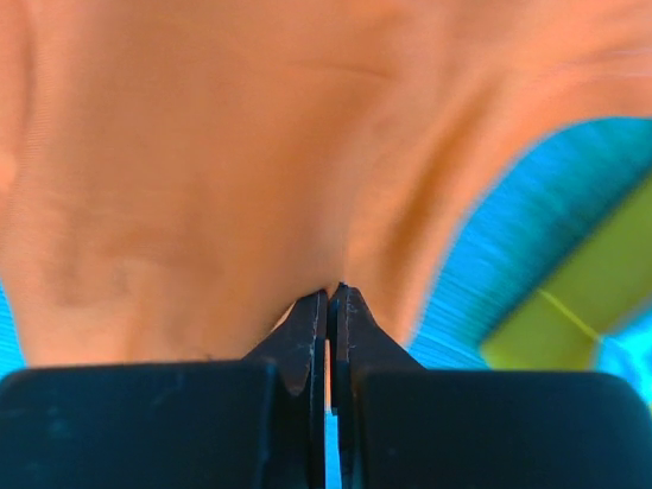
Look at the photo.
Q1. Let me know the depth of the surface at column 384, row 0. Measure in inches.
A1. 5.3

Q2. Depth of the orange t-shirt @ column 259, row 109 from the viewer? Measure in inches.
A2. 5.6

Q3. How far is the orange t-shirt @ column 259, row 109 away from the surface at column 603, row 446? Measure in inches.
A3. 5.1

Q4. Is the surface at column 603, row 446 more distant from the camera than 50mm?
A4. no

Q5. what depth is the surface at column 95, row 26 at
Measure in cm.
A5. 11.5

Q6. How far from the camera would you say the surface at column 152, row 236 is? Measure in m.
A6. 0.147

